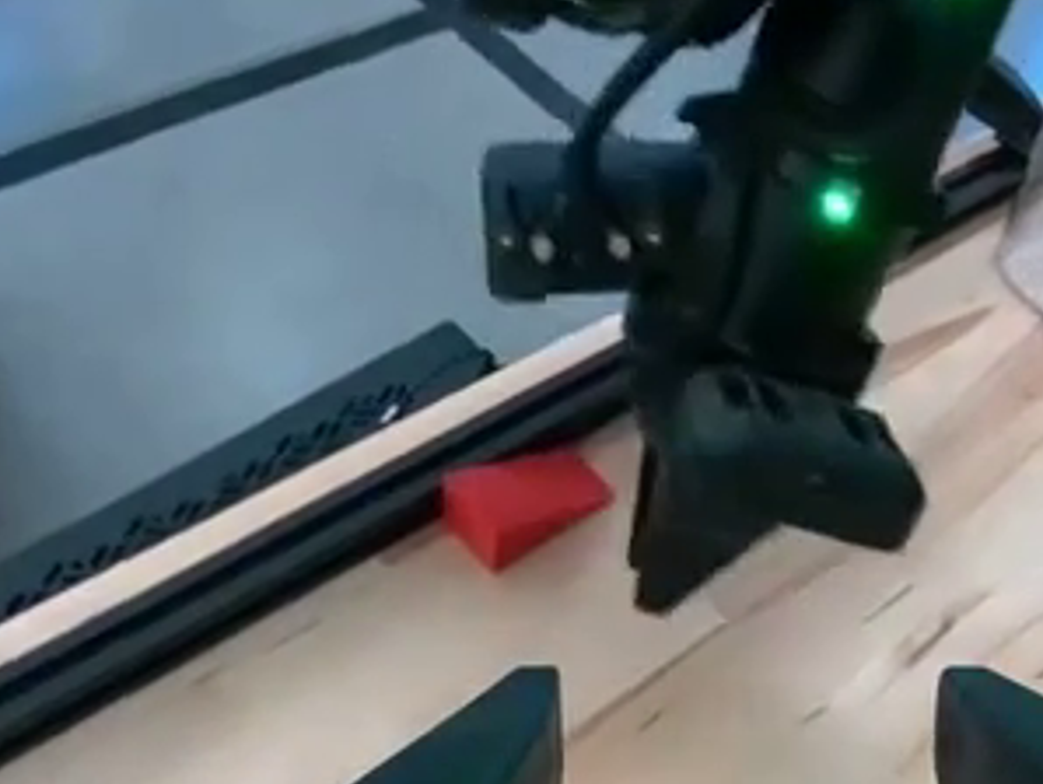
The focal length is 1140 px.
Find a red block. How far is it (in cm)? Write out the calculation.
Position in the image: (516, 502)
Endpoints: (501, 463), (549, 540)
Size in pixels = √((549 − 501)² + (540 − 463)²) = 91 px
Actual size ≈ 3.3 cm
Distance from the camera = focal length × actual size / size in pixels = 1140 × 3.3 / 91 = 41.3 cm
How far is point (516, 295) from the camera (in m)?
0.286
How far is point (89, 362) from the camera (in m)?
1.489
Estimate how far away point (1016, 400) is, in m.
0.497
